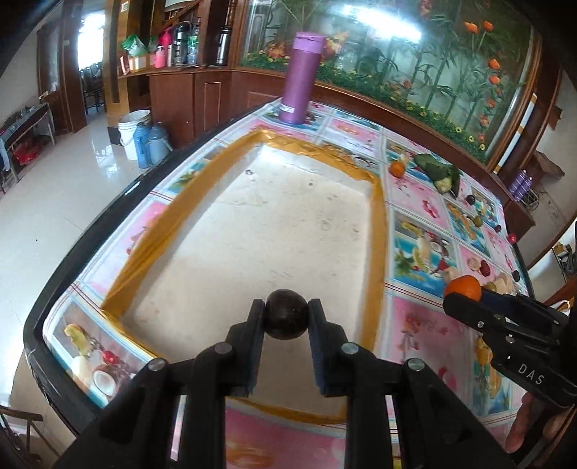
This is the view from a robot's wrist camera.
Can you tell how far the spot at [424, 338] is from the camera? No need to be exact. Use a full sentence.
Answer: The distance from the camera to the spot at [424, 338] comes out to 0.18m.
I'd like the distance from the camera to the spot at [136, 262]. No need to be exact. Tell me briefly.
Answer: The spot at [136, 262] is at a depth of 0.14m.
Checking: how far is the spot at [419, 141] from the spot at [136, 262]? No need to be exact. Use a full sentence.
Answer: The real-world distance between the spot at [419, 141] and the spot at [136, 262] is approximately 1.41m.
